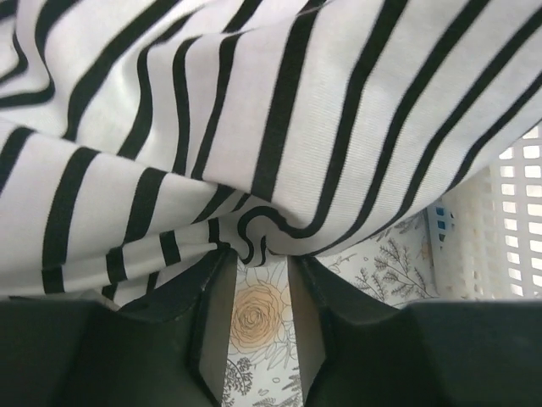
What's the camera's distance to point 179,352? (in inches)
The camera is 2.1 inches from point 179,352.
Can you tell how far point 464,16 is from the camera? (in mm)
The depth is 86 millimeters.
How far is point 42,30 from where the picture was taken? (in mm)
Maybe 109 millimeters.
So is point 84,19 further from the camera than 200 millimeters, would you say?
no
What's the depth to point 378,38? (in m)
Depth: 0.085 meters.
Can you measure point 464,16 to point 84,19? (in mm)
Roughly 116 millimeters.
